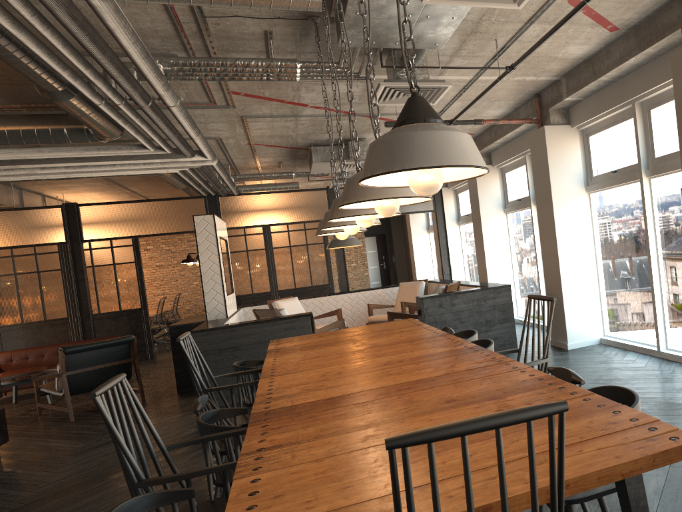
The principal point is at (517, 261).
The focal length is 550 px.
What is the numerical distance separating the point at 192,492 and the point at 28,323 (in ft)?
34.3

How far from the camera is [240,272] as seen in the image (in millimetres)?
10546

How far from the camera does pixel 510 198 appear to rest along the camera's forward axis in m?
9.22

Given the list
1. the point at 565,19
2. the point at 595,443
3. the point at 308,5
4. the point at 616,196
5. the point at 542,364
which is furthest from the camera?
the point at 616,196

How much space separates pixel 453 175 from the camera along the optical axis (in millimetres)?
1700

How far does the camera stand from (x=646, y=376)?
5.05 metres

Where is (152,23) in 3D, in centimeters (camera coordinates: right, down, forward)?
(-247, -161, 375)

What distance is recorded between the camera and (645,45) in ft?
15.7

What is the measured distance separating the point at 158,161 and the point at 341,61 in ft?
10.9

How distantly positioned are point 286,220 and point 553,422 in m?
9.80

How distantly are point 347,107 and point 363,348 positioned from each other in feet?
12.4

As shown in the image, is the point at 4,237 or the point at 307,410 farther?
the point at 4,237

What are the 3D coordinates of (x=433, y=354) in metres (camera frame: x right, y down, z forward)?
(-0.46, 0.51, 3.05)

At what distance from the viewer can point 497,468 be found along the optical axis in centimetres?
140

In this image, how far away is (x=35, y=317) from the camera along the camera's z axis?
9.36 m

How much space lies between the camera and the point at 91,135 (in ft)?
17.1

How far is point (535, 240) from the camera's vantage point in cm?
822

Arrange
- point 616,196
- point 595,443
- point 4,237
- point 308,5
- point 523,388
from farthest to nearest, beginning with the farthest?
1. point 4,237
2. point 616,196
3. point 308,5
4. point 523,388
5. point 595,443

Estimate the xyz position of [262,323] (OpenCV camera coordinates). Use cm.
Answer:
(-271, 66, 591)

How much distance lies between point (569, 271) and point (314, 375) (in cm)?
417

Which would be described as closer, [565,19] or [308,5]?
[308,5]

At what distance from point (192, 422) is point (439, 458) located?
15.8ft
